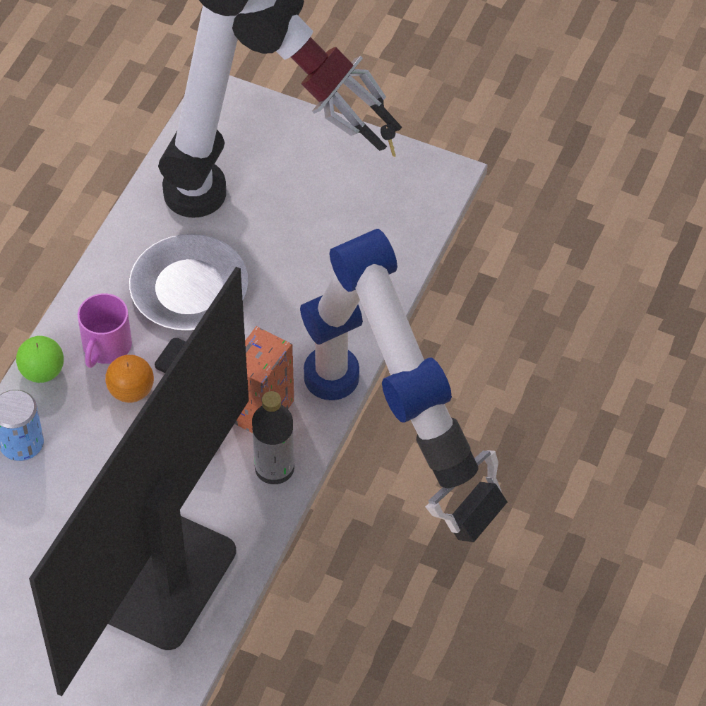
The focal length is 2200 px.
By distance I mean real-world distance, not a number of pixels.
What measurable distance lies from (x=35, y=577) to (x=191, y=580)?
56.2cm

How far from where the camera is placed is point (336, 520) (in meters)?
4.580

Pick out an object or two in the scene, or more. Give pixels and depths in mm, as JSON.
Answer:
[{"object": "can", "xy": [20, 426], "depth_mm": 3550}, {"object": "block", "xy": [478, 510], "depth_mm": 3290}]

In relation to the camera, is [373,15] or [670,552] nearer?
[670,552]

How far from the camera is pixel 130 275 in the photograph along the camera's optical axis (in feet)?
12.555

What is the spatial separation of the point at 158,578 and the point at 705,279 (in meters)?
1.913

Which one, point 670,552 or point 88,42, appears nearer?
point 670,552

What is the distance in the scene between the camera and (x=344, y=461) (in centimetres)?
466.1

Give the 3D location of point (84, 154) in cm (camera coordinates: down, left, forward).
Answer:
(-46.2, 62.5, 512.5)

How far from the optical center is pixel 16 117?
204.18 inches

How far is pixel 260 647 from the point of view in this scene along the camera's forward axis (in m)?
4.416

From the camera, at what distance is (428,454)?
127.82 inches

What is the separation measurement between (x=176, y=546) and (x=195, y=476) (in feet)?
0.386

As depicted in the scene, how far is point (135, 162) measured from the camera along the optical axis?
201.29 inches

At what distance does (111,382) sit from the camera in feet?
11.994

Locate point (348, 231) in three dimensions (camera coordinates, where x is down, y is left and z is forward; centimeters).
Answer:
(-21.5, 0.8, 390.7)

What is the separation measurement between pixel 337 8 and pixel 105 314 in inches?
72.32
